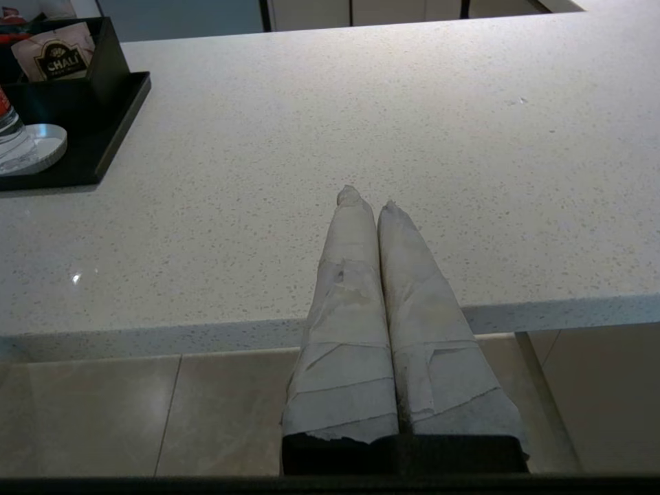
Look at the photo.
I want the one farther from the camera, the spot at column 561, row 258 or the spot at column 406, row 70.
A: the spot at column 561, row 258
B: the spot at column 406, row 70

B

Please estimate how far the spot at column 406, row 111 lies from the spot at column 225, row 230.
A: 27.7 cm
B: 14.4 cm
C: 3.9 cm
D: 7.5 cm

A

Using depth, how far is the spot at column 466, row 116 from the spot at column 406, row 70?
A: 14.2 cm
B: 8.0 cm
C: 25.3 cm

A

